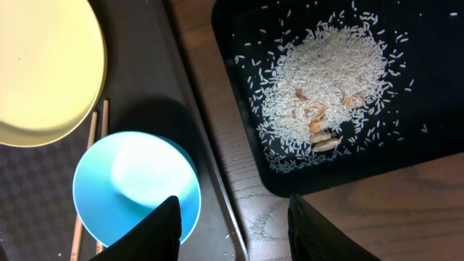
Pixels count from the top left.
To center the gripper on the black tray at x=429, y=106, go left or right?
Should be right.

Work out how far left or right the light blue bowl at x=112, y=209 is from the claw. In millimetres, please.
125 mm left, approximately.

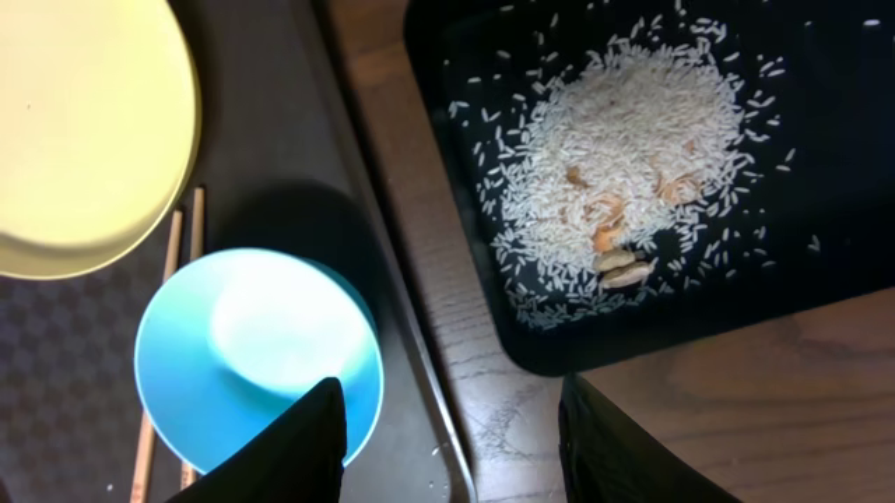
To center the gripper on the light blue bowl at x=256, y=326, go left or right?
Should be left.

Work out how far left or right the black tray at x=828, y=200 is from the claw. In millimetres, please.
195 mm right, approximately.

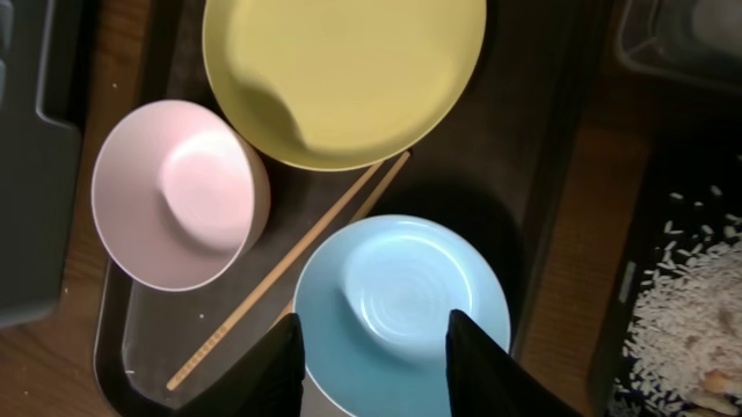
To center the gripper on the light blue bowl at x=395, y=271, go left or right?
Should be right.

Work out how far left or right the black tray at x=480, y=178 is from the claw. In millimetres, please.
71 mm right, approximately.

